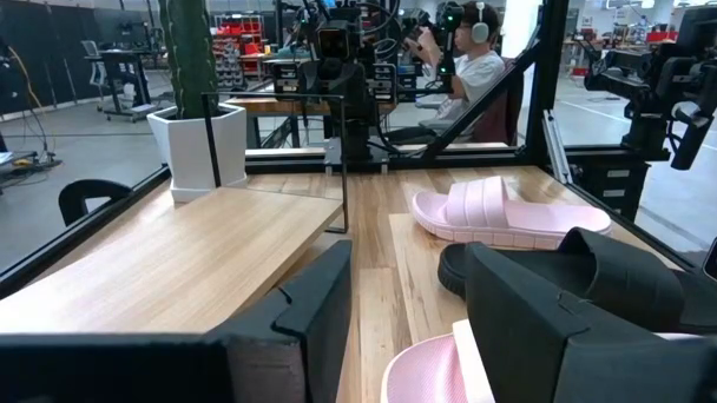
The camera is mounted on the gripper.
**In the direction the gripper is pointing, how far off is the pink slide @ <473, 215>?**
34.1 centimetres

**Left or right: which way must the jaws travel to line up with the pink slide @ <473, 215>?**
right

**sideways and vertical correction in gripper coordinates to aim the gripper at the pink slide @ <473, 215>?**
right by 10.5 centimetres; down by 13.1 centimetres

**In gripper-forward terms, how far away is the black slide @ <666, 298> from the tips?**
16.6 centimetres

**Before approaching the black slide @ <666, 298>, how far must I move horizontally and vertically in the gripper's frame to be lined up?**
right by 22.4 centimetres; down by 13.1 centimetres

